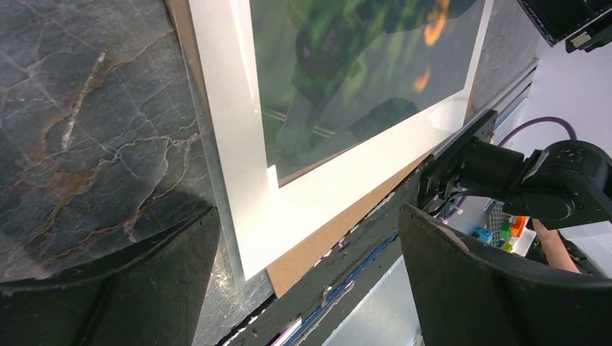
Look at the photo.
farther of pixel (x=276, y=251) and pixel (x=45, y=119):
Pixel (x=276, y=251)
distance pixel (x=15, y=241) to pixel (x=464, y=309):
5.4 inches
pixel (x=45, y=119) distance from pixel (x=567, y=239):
16.8 inches
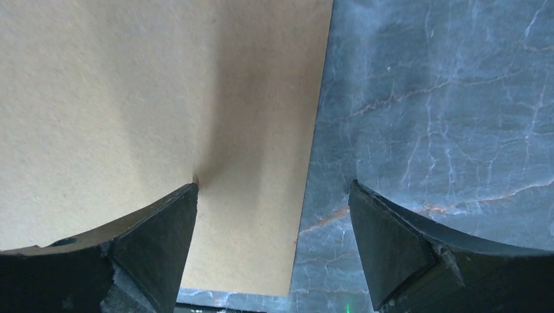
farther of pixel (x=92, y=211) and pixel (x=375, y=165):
Pixel (x=92, y=211)
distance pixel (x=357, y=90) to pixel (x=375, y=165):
1.6 inches
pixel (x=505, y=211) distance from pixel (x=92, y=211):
9.3 inches
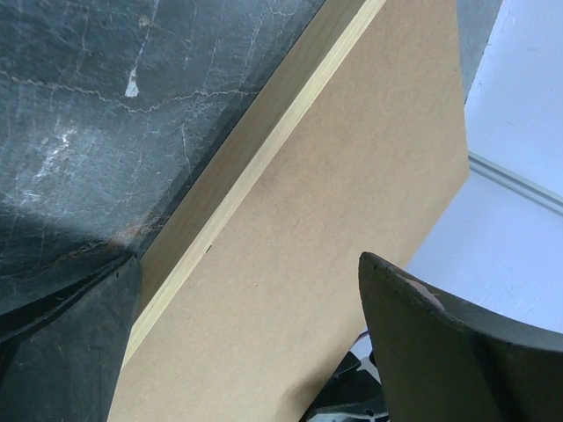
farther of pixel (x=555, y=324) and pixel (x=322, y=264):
Pixel (x=555, y=324)
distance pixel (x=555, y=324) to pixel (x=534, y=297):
2.5 inches
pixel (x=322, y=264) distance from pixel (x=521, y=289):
30.4 inches
